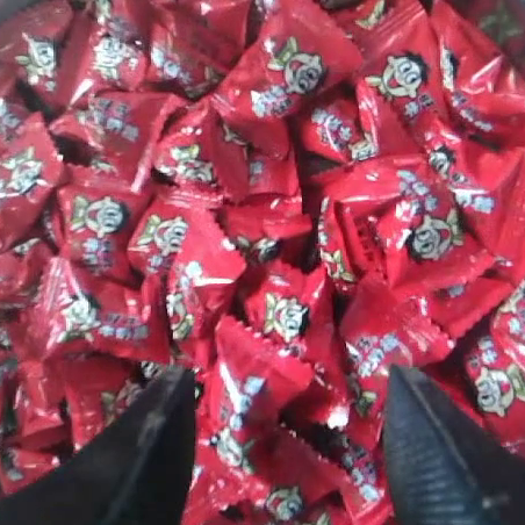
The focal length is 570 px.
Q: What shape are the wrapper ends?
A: The wrapper ends are flat with jagged, zigzag edges.
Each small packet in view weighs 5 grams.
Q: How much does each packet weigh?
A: 5 grams
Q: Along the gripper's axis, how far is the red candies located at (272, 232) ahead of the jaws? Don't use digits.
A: Fifty-six millimetres.
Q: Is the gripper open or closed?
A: The gripper is open, with a wide gap between its fingers.
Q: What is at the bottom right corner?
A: A dark gripper finger
